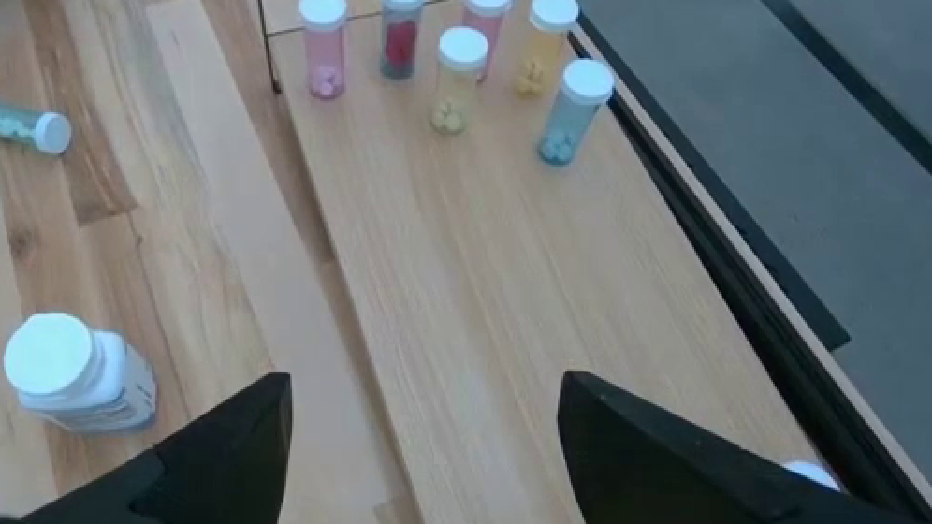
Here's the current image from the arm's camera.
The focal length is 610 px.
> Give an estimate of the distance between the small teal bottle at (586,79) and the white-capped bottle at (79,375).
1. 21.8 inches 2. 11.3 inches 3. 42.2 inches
2. 11.3 inches
